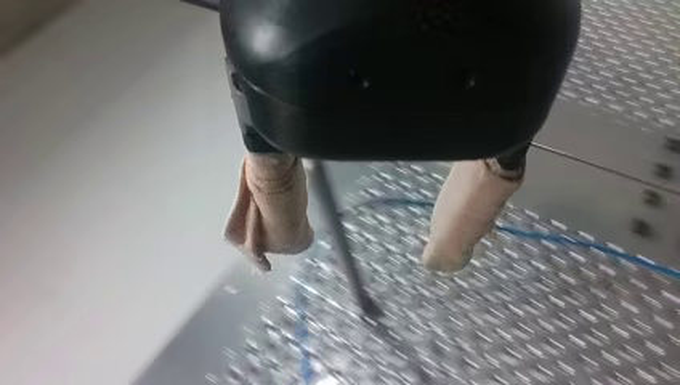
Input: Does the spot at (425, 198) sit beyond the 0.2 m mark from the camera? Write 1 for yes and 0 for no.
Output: 1
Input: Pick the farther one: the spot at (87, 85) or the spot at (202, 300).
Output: the spot at (87, 85)
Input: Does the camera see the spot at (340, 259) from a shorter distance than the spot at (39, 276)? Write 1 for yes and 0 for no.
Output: 1
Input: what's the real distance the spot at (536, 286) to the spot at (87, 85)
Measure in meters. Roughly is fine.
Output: about 0.55 m
